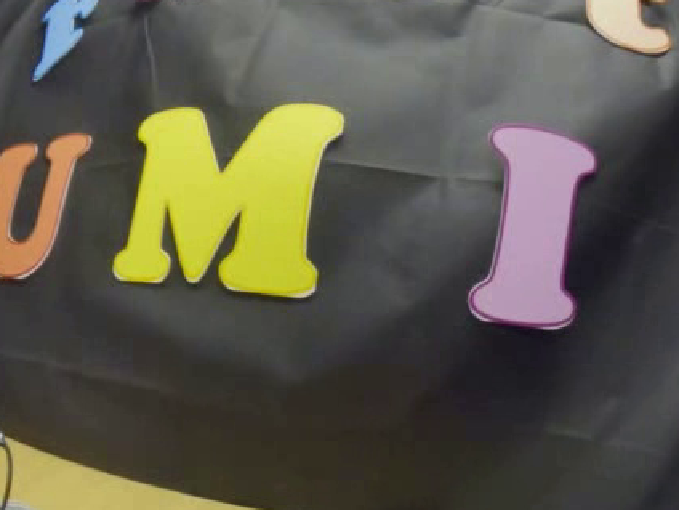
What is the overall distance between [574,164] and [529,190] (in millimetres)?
92

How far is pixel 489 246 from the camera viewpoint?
76.3cm

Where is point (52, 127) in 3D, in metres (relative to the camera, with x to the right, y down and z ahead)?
(-0.574, -0.347, 0.934)

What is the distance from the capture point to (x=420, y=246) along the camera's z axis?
77.8 cm

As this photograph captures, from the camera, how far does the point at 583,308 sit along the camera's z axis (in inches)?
29.77

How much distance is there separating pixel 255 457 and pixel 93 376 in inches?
13.33

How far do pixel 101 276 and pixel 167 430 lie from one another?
32.6 cm

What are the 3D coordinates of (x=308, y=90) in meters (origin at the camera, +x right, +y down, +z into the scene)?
(-0.057, -0.317, 0.844)

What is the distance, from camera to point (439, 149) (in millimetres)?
799

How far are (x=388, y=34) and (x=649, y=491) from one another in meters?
1.022

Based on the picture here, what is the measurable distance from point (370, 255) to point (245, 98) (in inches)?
14.95

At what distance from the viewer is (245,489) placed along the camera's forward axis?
0.801 meters

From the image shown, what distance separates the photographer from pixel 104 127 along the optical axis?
0.908 m

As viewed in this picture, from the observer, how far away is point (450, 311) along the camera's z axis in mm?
767

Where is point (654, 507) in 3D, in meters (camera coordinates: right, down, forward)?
(0.585, 0.487, 0.734)

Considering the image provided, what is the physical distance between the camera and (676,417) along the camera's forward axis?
72.8cm

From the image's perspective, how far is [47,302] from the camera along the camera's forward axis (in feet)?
2.898

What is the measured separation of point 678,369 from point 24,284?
3.971 ft
